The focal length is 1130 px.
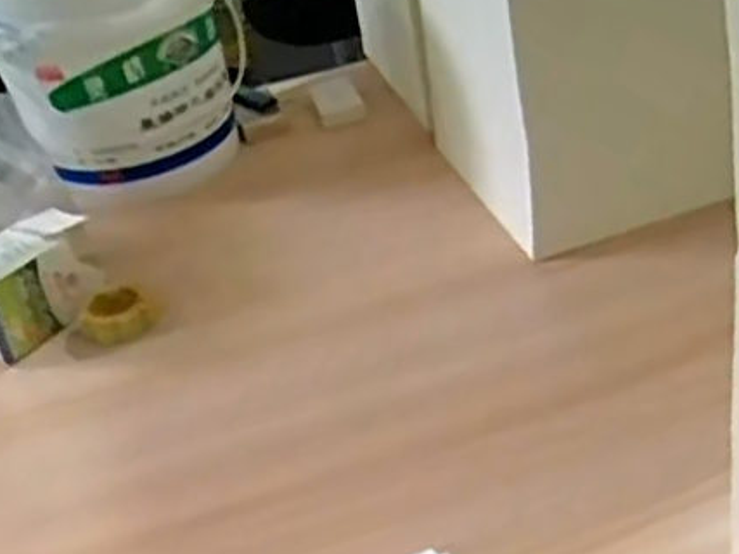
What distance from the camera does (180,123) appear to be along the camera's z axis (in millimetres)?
1166

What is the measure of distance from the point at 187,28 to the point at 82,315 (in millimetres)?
315

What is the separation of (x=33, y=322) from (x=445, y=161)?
426 mm

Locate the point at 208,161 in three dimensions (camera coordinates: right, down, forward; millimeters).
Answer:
(-169, -122, 1221)

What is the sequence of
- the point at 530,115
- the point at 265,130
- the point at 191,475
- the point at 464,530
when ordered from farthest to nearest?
1. the point at 265,130
2. the point at 530,115
3. the point at 191,475
4. the point at 464,530

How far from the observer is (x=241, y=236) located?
3.599ft

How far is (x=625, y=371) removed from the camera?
0.884 meters

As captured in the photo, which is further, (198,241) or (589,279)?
(198,241)

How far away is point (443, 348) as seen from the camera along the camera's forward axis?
36.73 inches

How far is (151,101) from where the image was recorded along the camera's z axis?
1.136 m

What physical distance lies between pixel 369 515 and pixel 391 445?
6.8 centimetres

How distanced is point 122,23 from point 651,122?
51.3 centimetres

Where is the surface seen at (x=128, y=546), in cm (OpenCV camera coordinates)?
(-16.7, 18.9, 81.3)

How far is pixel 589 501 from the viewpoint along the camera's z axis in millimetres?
775

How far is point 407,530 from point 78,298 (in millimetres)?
418

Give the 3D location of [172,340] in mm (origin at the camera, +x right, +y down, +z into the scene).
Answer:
(-169, 55, 998)

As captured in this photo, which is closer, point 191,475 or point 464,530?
point 464,530

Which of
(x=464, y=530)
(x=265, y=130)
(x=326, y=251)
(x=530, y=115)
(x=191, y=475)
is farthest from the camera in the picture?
(x=265, y=130)

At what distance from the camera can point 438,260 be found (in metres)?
1.022

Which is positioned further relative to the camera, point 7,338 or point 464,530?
point 7,338

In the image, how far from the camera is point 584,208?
1.027 m

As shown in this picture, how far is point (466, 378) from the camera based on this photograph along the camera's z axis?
90.4 cm

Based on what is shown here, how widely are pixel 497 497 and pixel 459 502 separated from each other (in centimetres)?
2.7
